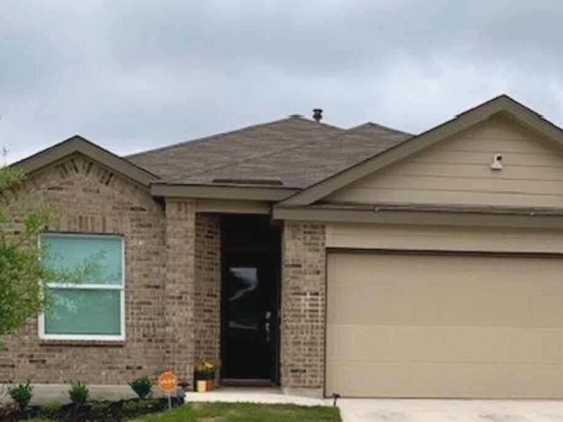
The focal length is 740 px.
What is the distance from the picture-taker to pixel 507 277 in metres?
11.0

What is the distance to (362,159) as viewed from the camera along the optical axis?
12561 millimetres

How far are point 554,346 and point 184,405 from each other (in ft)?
18.1

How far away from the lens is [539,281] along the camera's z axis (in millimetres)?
11017

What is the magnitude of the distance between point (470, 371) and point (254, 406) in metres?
3.40

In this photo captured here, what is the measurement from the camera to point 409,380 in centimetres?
1080

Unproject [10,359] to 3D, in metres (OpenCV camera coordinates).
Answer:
(-3.90, 2.14, 10.73)

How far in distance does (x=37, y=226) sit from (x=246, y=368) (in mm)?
6286

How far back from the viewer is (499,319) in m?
10.9

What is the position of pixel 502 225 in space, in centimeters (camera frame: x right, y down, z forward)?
(325, 22, 1077)

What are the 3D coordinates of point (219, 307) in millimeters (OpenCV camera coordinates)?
(-978, 1531, 11771)

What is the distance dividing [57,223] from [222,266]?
2963 millimetres

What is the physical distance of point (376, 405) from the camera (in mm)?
10253

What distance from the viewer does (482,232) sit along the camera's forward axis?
1087cm

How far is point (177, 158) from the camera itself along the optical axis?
12.8m

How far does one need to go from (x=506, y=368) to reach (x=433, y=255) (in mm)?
2012

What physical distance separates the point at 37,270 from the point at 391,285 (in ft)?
17.9

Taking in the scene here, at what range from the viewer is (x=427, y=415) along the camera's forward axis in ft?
31.6
